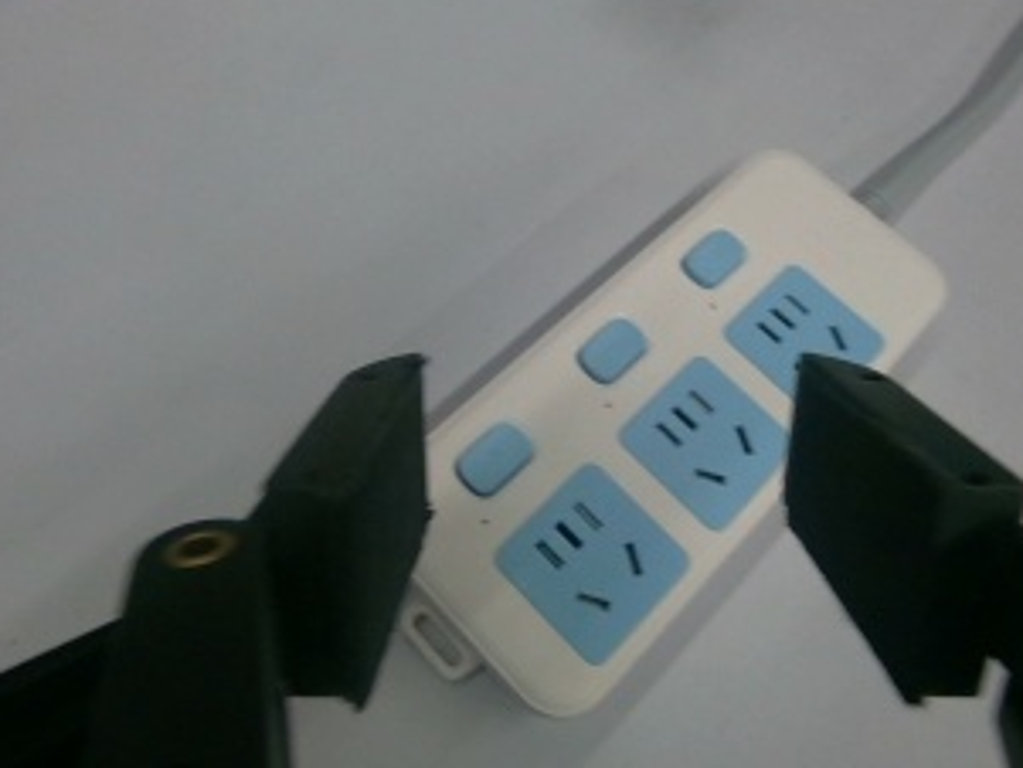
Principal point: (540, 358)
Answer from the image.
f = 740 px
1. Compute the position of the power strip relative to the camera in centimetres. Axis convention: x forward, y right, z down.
(18.0, 1.6, 2.4)
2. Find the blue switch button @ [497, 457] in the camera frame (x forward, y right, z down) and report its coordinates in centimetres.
(17.7, -1.0, 2.4)
